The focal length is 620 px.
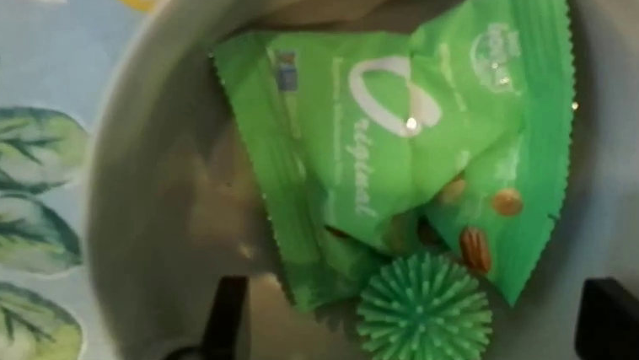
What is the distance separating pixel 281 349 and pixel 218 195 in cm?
5.1

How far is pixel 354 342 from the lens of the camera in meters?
0.191

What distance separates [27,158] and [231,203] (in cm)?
6.0

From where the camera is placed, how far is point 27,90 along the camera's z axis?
0.176 metres

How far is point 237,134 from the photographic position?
18.2cm

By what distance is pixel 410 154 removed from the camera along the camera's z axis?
0.534ft

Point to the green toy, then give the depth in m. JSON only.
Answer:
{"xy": [425, 319], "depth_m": 0.170}

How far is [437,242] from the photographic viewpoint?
0.189 m

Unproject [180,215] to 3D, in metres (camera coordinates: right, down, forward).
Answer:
(-0.039, 0.010, 0.175)

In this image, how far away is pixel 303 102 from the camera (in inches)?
6.43

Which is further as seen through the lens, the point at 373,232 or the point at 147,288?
the point at 373,232

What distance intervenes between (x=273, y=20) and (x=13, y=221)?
0.311 feet

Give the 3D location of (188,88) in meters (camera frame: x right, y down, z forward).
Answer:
(-0.034, -0.024, 0.162)

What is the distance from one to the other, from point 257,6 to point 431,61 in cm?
4.6

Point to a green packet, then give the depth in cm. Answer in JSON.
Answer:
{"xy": [400, 143], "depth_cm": 16.1}

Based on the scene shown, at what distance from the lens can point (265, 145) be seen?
17.0cm

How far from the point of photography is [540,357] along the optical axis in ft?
0.563
